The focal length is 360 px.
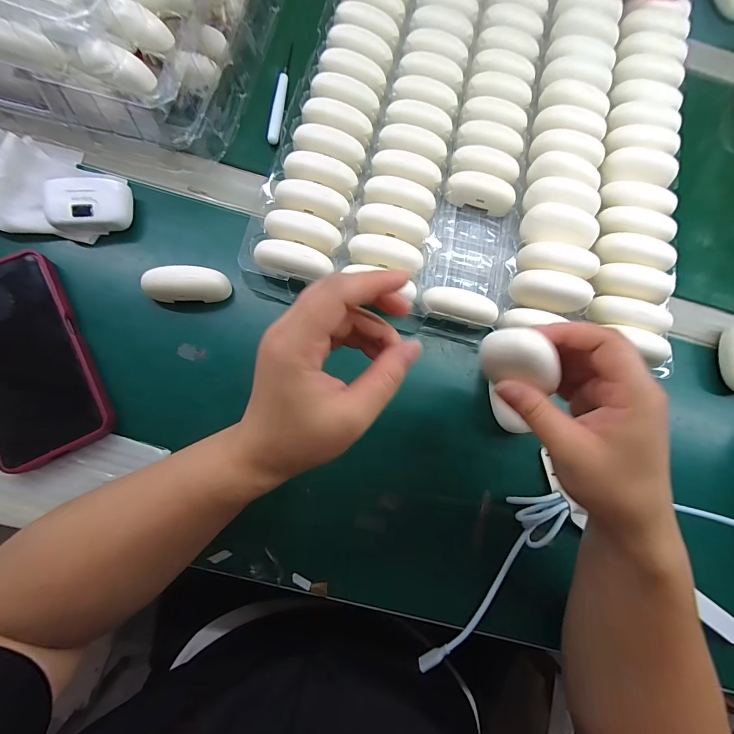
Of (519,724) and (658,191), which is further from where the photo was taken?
(519,724)

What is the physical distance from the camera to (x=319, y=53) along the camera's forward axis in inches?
13.76

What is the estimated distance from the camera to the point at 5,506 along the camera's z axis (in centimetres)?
26.8

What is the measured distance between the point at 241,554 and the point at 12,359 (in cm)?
34.2

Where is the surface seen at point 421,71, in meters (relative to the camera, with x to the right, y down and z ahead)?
(0.056, -0.300, 0.363)

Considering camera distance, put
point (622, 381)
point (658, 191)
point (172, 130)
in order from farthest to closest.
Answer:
1. point (658, 191)
2. point (172, 130)
3. point (622, 381)

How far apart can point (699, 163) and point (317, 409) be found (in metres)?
0.640

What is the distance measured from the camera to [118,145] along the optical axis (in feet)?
1.068

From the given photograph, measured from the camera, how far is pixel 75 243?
12.34 inches

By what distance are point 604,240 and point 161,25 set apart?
16.13 inches

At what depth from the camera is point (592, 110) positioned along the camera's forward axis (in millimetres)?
361

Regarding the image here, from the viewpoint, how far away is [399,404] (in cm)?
32.0

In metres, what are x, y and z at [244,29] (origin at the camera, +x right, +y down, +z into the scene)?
(-0.115, -0.319, 0.339)

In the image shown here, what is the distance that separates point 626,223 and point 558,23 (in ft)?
0.790

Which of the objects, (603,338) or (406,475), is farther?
(406,475)

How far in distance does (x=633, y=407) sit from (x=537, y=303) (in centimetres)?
14.6

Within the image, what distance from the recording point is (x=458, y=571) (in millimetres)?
294

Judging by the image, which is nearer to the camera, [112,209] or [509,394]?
[509,394]

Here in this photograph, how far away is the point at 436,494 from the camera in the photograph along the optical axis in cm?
30.9

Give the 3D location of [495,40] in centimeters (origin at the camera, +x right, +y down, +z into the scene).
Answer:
(13.5, -34.4, 37.7)

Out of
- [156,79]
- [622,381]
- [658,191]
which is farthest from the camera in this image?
[658,191]

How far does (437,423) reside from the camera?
0.321 metres

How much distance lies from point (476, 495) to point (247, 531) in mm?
192
